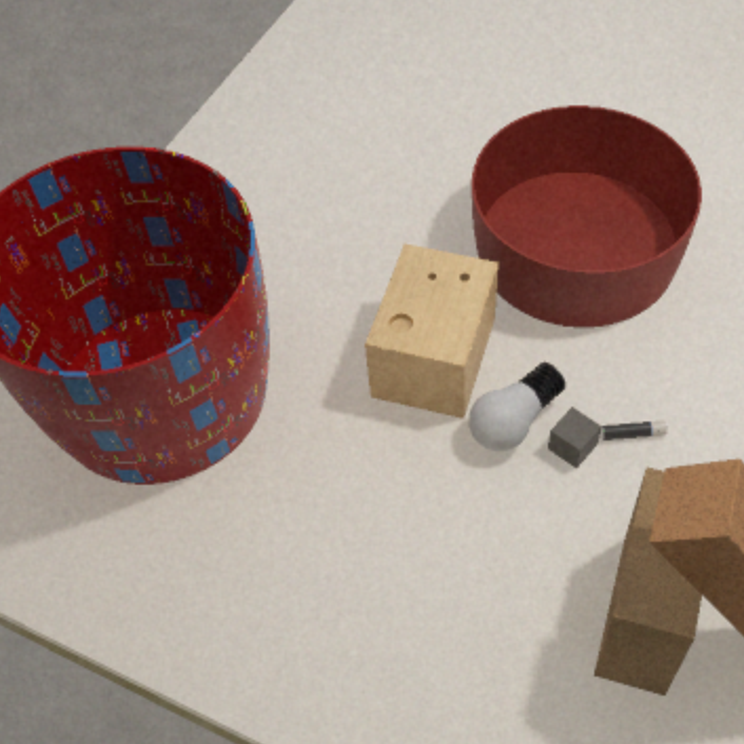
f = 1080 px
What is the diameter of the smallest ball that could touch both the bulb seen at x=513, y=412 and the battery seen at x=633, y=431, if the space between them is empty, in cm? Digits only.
4
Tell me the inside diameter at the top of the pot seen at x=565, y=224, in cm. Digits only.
16
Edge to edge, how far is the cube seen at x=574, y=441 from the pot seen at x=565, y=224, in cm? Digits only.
8
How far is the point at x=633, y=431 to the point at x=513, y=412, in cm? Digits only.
9
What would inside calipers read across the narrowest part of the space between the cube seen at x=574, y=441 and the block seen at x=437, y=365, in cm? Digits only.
6
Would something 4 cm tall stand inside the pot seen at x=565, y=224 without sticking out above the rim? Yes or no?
Yes.
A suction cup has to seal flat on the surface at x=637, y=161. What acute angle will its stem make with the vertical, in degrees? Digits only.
85
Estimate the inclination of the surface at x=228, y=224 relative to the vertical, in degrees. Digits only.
2
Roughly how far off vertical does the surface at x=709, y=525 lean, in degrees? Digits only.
52
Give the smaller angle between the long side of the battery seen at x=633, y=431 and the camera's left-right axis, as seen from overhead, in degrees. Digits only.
3
